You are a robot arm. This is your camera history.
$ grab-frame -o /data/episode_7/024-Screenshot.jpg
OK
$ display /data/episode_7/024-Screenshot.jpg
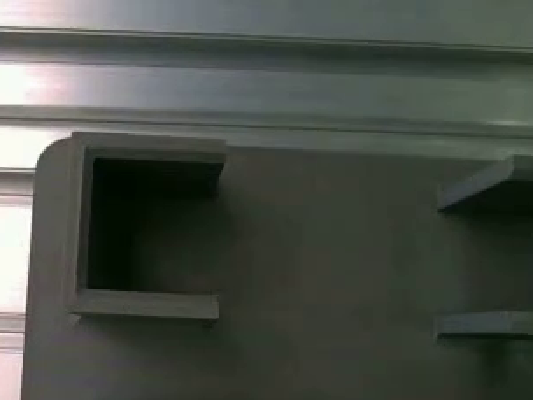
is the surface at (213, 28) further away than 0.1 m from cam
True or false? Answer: true
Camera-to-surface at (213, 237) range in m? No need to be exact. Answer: 0.19 m
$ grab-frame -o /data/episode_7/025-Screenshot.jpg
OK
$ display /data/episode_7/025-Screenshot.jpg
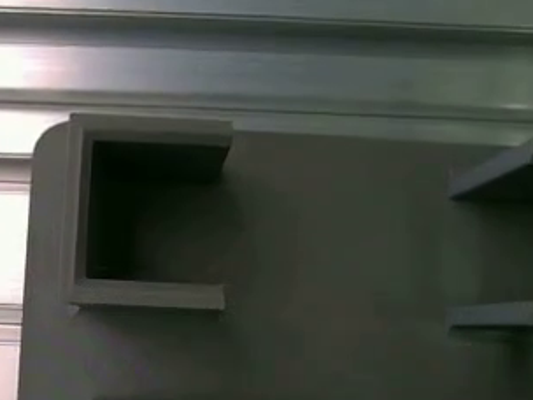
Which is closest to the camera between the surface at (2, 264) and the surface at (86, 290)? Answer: the surface at (86, 290)
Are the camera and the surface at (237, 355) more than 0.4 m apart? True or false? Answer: false
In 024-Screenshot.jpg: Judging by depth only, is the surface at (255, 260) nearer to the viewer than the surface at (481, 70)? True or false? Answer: true
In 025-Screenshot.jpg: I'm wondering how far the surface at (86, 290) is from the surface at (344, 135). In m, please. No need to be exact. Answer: 0.09 m
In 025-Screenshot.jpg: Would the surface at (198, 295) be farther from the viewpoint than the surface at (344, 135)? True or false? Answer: false
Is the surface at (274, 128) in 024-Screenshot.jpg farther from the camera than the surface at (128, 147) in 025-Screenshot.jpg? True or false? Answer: true
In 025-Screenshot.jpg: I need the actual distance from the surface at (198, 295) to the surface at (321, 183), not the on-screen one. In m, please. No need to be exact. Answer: 0.06 m
